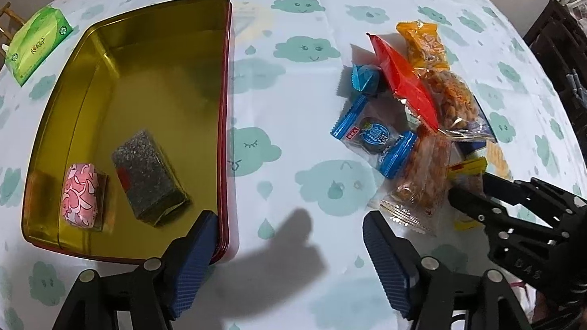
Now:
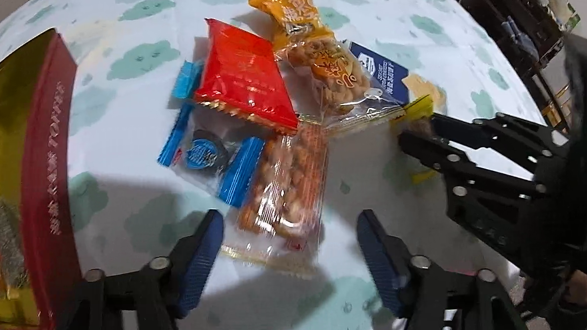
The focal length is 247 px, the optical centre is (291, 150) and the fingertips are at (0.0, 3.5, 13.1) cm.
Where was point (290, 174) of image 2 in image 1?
[430, 162]
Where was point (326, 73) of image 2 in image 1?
[454, 96]
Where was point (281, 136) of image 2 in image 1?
[426, 135]
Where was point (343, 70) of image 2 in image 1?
[465, 98]
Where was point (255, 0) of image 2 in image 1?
[401, 27]
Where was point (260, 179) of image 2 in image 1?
[411, 161]
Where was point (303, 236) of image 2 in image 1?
[434, 206]
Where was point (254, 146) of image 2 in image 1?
[411, 137]
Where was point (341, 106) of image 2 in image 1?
[459, 121]
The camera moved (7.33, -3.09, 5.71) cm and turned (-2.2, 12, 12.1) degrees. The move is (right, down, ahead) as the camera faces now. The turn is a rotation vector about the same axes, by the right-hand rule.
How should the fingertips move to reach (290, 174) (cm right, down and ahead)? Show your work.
In image 1: (430, 162)
Lens distortion: too large to triangulate
Depth by eye ≈ 14.0 cm
Right of the camera = (x − centre x) × depth / focal length = (290 − 291) × 14.0 / 247 = -0.1 cm
Down from the camera = (y − centre y) × depth / focal length = (174 − 150) × 14.0 / 247 = 1.4 cm
From the fingertips = (right, down, depth) − fingertips = (-0.1, 1.4, 14.0) − (0.0, 3.5, 13.1) = (-0.1, -2.1, 0.9) cm
Between the fingers? maybe
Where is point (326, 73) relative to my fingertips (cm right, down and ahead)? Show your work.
In image 1: (454, 96)
Lens distortion: too large to triangulate
Depth by eye ≈ 15.3 cm
Right of the camera ≈ 2.2 cm
Down from the camera ≈ -5.0 cm
From the fingertips = (right, down, depth) − fingertips = (2.2, -5.0, 15.3) − (0.0, 3.5, 13.1) = (2.2, -8.5, 2.2) cm
Between the fingers? no
